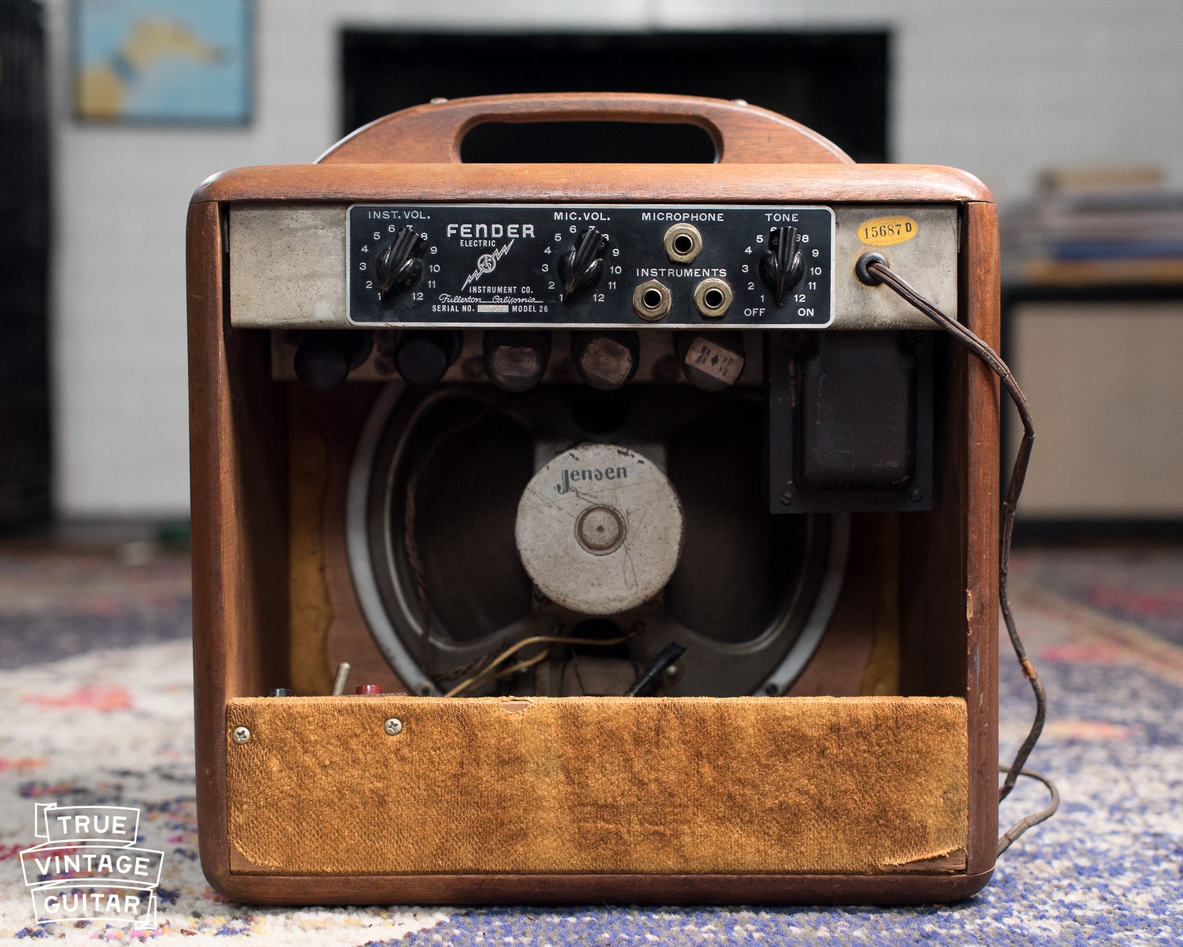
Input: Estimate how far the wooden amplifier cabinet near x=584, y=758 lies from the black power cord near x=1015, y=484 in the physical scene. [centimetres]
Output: Approximately 24.6 cm.
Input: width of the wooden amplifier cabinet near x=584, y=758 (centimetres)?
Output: Approximately 39.2 cm.
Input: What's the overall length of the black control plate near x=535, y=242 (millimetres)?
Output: Approximately 227 mm.
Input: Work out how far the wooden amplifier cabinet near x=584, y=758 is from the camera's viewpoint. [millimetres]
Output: Approximately 781 mm.
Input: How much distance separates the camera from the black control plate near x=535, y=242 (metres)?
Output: Approximately 0.780 m.
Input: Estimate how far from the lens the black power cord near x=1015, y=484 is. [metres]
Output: Approximately 0.807 m.
